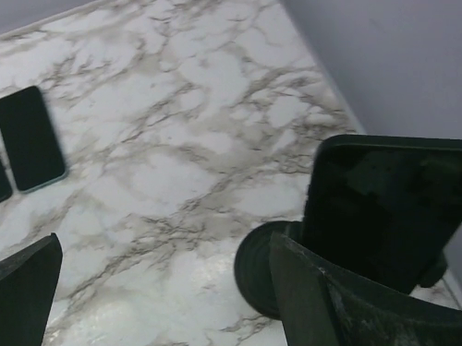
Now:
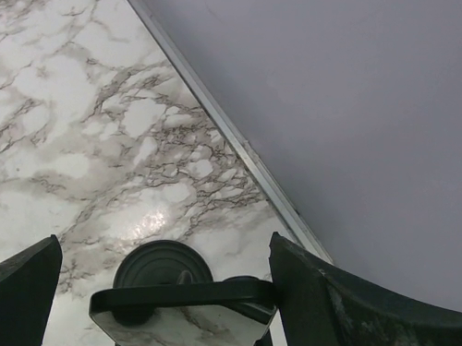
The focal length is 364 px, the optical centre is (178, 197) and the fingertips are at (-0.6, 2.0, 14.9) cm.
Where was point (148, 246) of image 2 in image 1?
[273, 225]
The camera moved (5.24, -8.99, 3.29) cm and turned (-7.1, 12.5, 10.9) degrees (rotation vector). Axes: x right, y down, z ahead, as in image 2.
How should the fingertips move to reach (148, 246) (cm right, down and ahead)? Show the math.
Same point in image 1: (273, 225)
Lens distortion: small
Corrected for the turn = (273, 225) rotated by (7.1, -12.5, -10.9) degrees = (191, 169)
Disparity in y = 169 - 246 = -77 px
Pixels from centre = 169 - 197 = -28 px
Depth = (focal length × move down - pixels from centre × move ahead) / disparity = (364 × (-8.99) - (-28) × 3.29) / (-77) = (-3272.36 - (-92.12)) / (-77) = -3180.24 / (-77) = 41.3 cm
Right of the camera = (x - centre x) × depth / focal length = (148 - 178) × 41.3 / 364 = -3.4 cm
Down from the camera = (y - centre y) × depth / focal length = (246 - 197) × 41.3 / 364 = 5.6 cm
Offset = (right, down, depth) - fingertips = (-3.4, 5.6, 41.3) - (-0.6, 2.0, 14.9) = (-2.8, 3.6, 26.4) cm
If I closed now, would that point be between the fingertips? no
